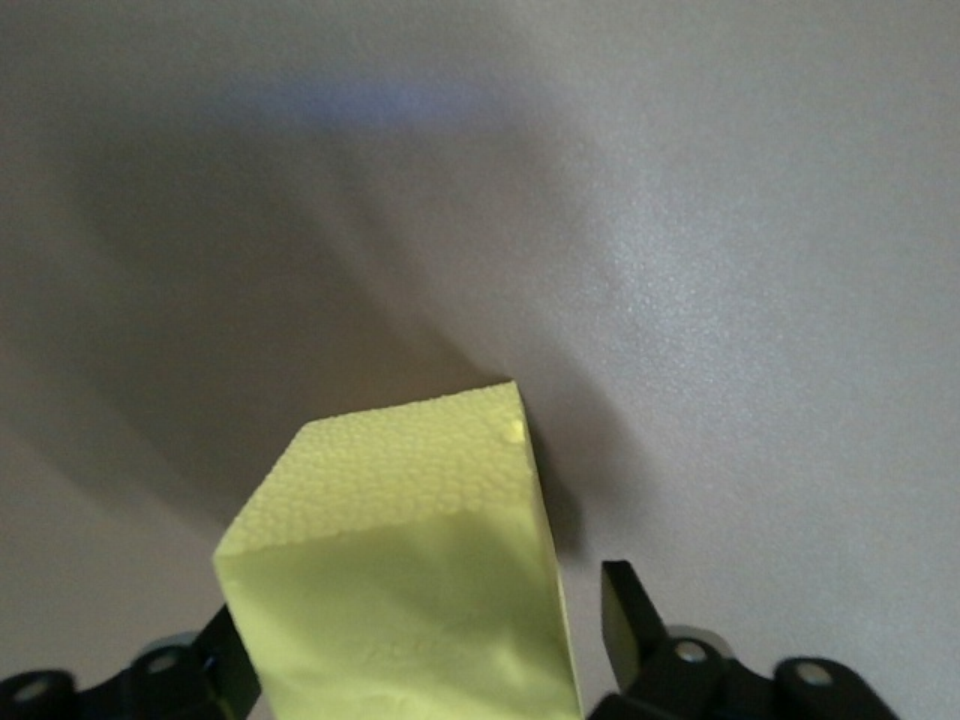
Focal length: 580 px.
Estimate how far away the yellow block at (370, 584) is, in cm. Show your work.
Physical size ≈ 5.8 cm
Opposite edges: (231, 611), (552, 549)
Apparent size = sqrt((552 - 231)^2 + (611 - 549)^2) = 327 px
Depth = focal length * physical size / apparent size = 580 * 5.8 / 327 = 10.3 cm
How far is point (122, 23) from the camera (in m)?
0.131
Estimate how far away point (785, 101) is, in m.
0.133
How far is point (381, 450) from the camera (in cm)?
12.9
